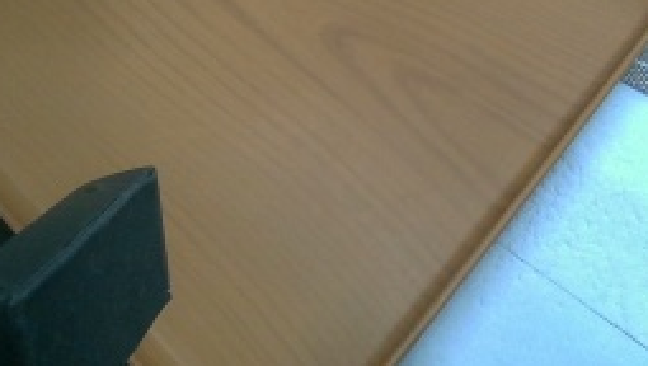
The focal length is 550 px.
Input: How far apart are pixel (209, 161) and pixel (628, 336) in real space, point to point? Answer in inches. Round it. Leave out the unit.
Output: 6
Input: Pixel (283, 237) from pixel (171, 334), distance? Answer in inches. Round it. Leave out the unit.
Output: 2
Input: Pick the farther one: pixel (270, 92) or pixel (283, 237).
Output: pixel (270, 92)
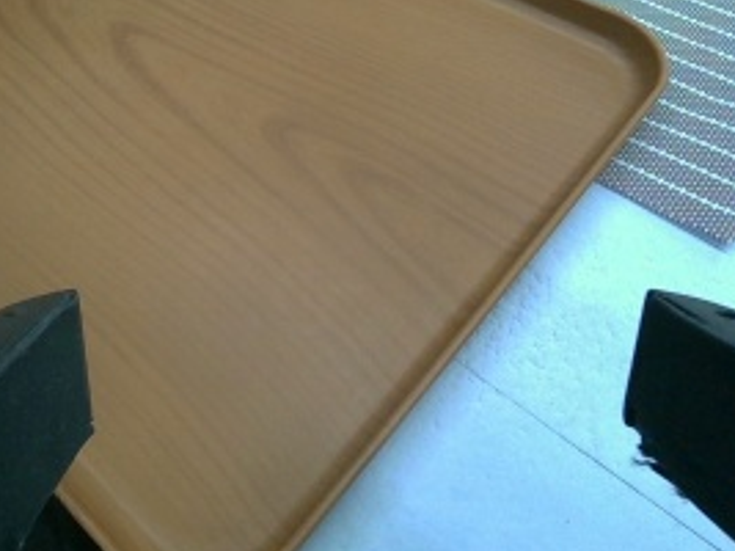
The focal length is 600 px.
Input: How far apart are pixel (364, 544) and pixel (469, 348) in real space, point to point? Answer in inches. Round it. Leave out the unit.
Output: 3
Input: Pixel (692, 461) from pixel (273, 144), distance? Answer in inches. Round it. Leave out the unit.
Output: 7
Input: Pick the farther one: pixel (469, 348) or pixel (273, 144).
Output: pixel (273, 144)
